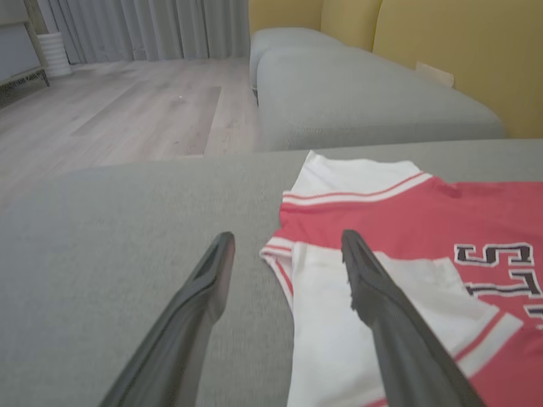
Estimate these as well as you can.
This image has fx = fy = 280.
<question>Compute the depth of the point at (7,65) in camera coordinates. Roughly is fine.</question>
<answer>It's roughly 1.96 m from the lens.</answer>
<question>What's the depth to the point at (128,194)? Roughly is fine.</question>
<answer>It's 0.33 m away.</answer>
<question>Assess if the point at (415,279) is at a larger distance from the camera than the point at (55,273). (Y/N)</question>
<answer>N</answer>
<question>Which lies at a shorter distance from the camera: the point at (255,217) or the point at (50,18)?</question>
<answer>The point at (255,217) is closer.</answer>
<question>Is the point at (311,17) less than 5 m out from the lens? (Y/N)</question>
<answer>Y</answer>
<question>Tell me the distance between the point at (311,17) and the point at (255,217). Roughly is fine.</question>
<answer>Best guess: 2.73 m.</answer>
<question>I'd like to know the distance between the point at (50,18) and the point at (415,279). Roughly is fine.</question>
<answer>Around 4.21 m.</answer>
